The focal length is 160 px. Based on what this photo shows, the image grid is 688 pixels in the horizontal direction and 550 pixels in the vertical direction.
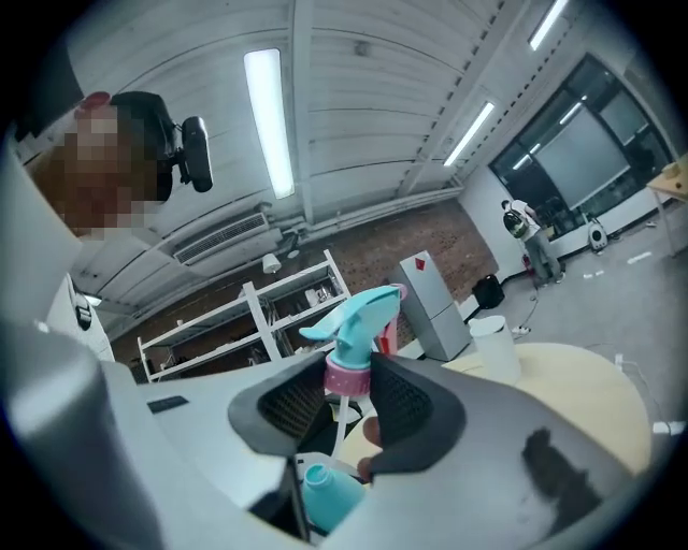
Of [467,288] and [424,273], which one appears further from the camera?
[467,288]

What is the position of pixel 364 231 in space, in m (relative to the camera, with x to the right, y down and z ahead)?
(0.317, -0.818, 2.961)

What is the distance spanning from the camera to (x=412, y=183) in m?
2.710

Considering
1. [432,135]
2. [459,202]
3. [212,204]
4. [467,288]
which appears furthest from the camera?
[459,202]

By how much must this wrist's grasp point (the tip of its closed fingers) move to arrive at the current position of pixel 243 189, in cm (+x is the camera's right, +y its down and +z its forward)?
(-120.1, -104.5, 145.2)

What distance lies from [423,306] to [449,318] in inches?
18.63

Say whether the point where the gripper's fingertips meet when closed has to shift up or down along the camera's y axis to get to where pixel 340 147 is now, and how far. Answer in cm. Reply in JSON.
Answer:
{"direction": "up", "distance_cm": 160.4}

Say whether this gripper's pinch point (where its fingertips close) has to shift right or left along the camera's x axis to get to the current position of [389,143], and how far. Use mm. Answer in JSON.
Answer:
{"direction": "right", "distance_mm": 592}

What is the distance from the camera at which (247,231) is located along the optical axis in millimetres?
1795

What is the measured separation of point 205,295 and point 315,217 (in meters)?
2.316

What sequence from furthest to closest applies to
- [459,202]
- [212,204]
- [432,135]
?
[459,202] → [432,135] → [212,204]

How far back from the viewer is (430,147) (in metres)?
2.028

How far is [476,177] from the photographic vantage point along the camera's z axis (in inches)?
120.93

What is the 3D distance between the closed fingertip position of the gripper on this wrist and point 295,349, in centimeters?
242.8

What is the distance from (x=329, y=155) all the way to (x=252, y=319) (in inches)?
98.03

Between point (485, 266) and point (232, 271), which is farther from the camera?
point (485, 266)

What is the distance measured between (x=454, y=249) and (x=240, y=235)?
395.1 centimetres

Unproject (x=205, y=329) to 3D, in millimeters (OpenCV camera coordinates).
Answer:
(-2170, 828, 1941)

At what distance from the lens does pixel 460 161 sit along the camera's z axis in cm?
290.5

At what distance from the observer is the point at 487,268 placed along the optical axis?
10.625 ft

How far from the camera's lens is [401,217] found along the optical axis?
10.518 feet

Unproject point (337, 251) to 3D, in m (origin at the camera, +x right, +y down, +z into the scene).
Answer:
(-0.189, -0.401, 2.763)

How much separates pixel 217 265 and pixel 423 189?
446.1 cm

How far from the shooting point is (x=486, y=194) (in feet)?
10.013

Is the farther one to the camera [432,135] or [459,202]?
[459,202]

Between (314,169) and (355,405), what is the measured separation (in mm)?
2500

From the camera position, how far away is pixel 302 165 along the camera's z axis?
4.912 feet
